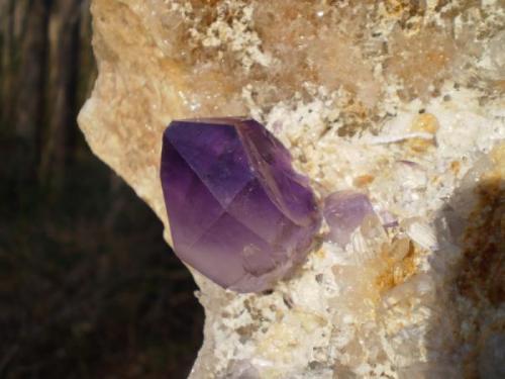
Of point (141, 141) and the purple amethyst crystal at (235, 201), the one in front from the camera's view is the purple amethyst crystal at (235, 201).
The z-distance from the camera to point (254, 87) is 0.17 m.
Point (471, 222) lies at roughly 0.16 m from the camera.
The distance from the camera to point (463, 9) is 0.16 m.
Taking depth into account, the purple amethyst crystal at (235, 201) and point (141, 141) are 0.03 m apart.
